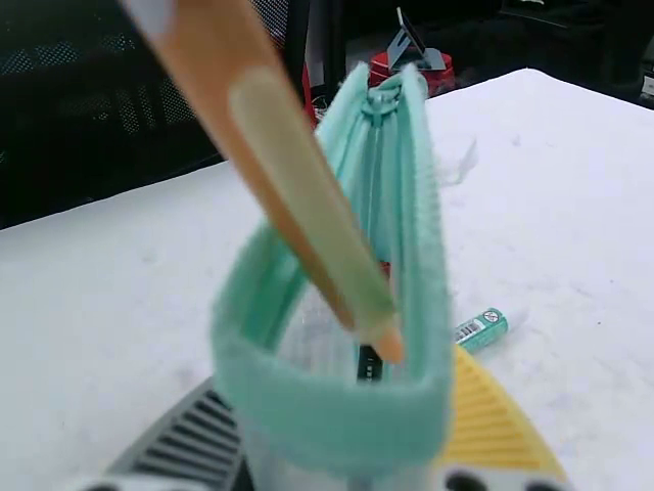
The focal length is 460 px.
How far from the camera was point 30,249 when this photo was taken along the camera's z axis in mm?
409

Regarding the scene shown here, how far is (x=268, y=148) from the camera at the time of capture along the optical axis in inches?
2.77

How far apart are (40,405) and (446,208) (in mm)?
350

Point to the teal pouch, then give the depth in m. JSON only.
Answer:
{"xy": [327, 410], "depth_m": 0.072}

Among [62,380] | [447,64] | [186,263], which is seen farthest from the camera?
[447,64]

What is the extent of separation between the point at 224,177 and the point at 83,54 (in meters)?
0.192

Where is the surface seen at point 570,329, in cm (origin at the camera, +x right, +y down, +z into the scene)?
(16.6, 5.9, 31.6)

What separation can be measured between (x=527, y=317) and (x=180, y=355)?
24.3cm

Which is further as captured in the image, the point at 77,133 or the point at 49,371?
the point at 77,133

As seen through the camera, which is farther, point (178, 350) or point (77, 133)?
point (77, 133)

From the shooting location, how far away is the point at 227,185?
1.561 feet

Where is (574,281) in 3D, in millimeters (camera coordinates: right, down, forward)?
(187, 29, 350)

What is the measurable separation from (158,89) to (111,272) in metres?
0.278

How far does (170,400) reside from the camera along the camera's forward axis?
0.947ft

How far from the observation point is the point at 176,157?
2.107ft

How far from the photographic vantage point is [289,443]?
74 millimetres

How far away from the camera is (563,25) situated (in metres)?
1.430

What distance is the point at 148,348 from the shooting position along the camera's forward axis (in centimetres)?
32.0
